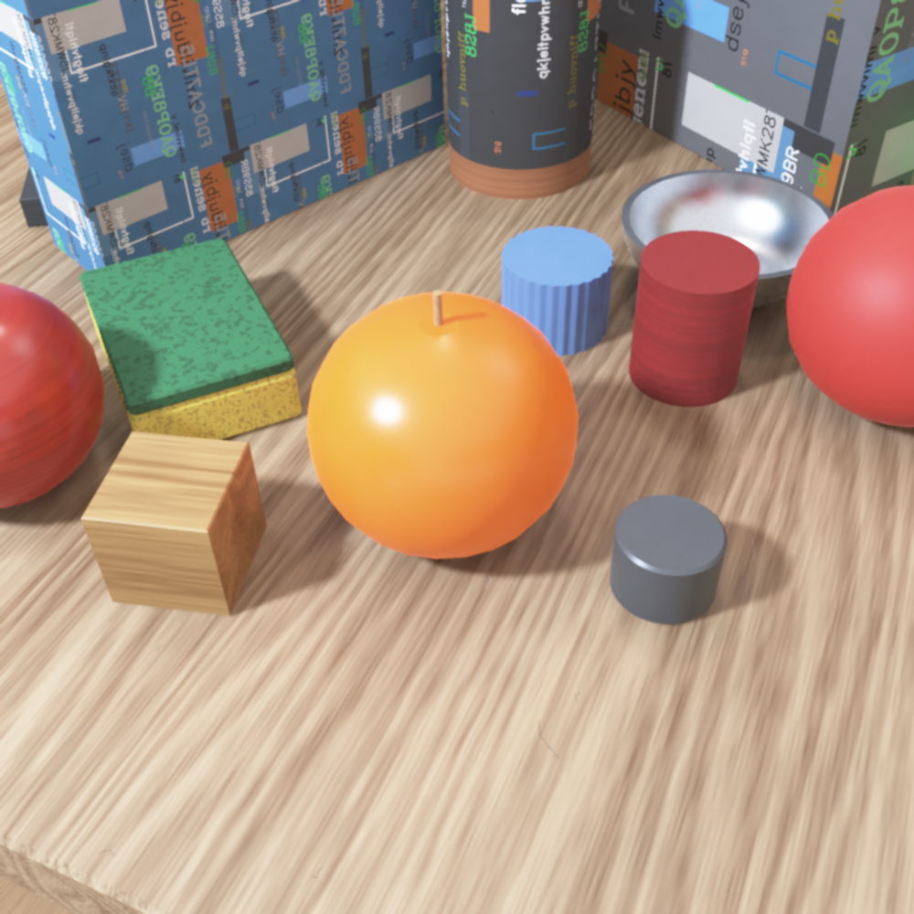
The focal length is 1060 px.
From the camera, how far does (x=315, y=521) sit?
340mm

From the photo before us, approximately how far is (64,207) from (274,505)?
0.179m

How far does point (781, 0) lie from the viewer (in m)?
0.438

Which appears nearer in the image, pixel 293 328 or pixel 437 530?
pixel 437 530

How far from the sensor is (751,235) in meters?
0.447

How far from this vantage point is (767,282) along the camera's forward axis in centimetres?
38.9

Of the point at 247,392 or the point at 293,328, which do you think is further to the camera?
the point at 293,328

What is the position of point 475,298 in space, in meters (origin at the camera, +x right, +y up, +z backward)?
(0.005, 0.046, -0.309)

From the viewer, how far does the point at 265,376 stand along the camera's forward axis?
0.359 meters

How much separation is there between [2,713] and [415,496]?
0.129m

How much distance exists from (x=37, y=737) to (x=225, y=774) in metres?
0.054

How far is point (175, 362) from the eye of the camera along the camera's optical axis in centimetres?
35.9

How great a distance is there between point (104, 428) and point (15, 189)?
19.6 cm

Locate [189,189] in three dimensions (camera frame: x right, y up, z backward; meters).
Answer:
(-0.112, 0.112, -0.441)

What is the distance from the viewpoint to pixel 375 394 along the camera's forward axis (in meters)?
0.282

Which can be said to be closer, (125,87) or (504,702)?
(504,702)

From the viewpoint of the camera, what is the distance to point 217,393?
1.171 ft
